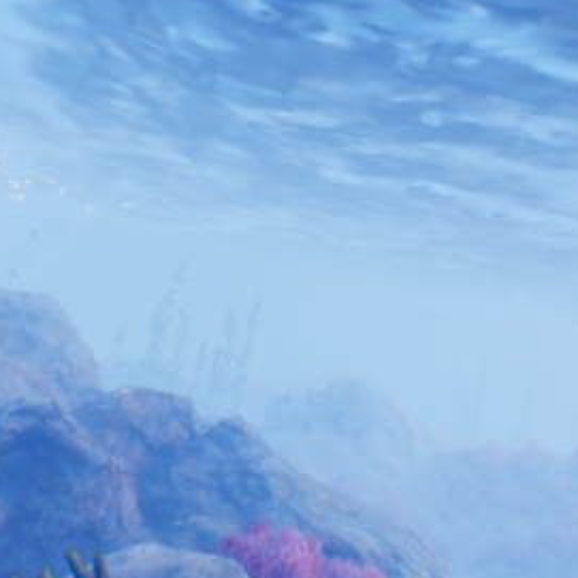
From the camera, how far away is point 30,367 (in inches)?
620

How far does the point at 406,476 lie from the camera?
91.5 feet

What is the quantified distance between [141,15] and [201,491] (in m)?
11.3

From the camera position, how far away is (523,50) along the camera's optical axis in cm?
1408

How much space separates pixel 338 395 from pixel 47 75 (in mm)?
18415

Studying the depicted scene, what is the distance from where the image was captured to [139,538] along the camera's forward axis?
10621 millimetres

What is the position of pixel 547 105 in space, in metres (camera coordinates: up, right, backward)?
(4.64, 6.39, -16.67)

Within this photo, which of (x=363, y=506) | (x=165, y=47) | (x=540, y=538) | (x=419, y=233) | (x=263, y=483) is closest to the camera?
(x=263, y=483)

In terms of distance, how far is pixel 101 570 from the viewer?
7.25 metres

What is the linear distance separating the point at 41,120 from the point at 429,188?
17.7 meters

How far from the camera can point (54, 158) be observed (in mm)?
39076

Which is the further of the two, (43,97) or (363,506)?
(43,97)

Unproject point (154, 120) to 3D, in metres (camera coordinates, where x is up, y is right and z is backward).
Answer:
(6.73, -5.31, -25.95)

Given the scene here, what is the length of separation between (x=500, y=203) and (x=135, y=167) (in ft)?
63.2

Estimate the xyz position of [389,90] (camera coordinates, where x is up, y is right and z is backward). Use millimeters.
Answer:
(5419, 2688, -17866)

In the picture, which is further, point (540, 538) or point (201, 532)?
point (540, 538)

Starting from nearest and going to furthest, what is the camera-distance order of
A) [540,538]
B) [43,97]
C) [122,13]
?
[122,13]
[540,538]
[43,97]

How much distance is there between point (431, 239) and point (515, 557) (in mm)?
18029

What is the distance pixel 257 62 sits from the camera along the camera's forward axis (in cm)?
1790

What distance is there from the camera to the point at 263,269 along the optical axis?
78.3 m

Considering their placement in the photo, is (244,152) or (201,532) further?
(244,152)

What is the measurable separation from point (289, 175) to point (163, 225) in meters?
30.4

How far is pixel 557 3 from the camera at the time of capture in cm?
1204
